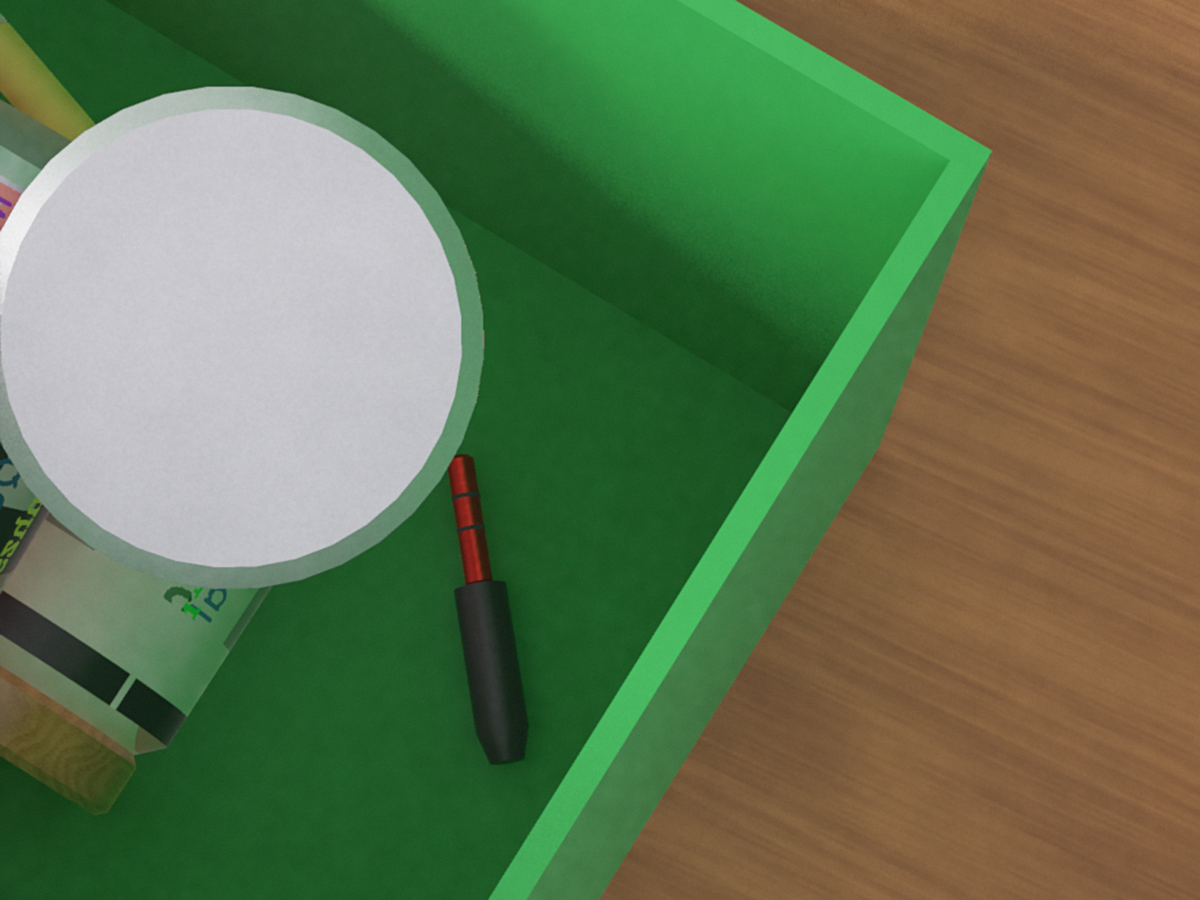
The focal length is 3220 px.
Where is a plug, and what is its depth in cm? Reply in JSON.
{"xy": [486, 629], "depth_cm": 70.5}
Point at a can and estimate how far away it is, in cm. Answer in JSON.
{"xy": [234, 337], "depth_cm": 54.0}
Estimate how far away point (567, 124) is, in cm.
62.1
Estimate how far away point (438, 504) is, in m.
0.724
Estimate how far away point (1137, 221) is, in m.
0.740
